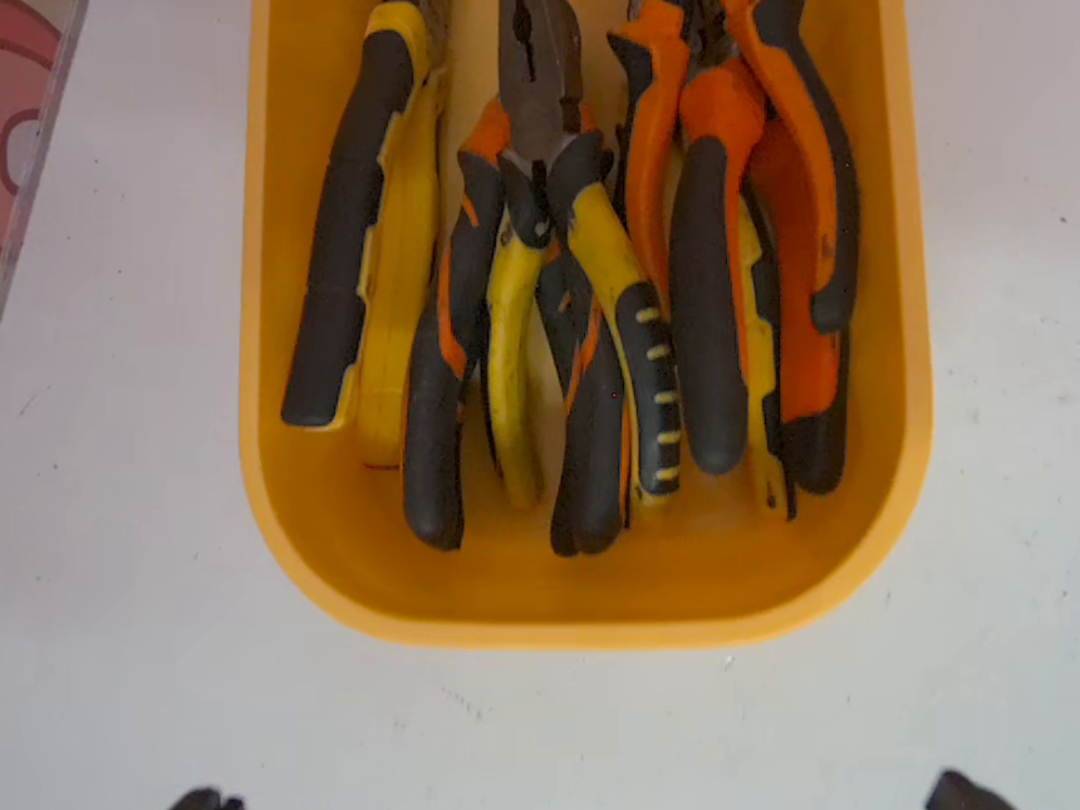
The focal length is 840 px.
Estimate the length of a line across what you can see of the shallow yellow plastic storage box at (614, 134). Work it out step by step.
Real size ~ 16.6 cm
Edges: (250, 134), (912, 134)
Size in the image = 912 - 250 = 662 px
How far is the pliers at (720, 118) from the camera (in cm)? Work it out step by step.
Real size ~ 5.4 cm
Edges: (629, 126), (835, 109)
Size in the image = sqrt((835 - 629)**2 + (126 - 109)**2) = 207 px
Depth = focal length * real size / size in the image = 840 * 5.4 / 207 = 21.9 cm
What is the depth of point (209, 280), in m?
0.29
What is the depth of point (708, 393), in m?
0.20
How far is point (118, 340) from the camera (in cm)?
29.8
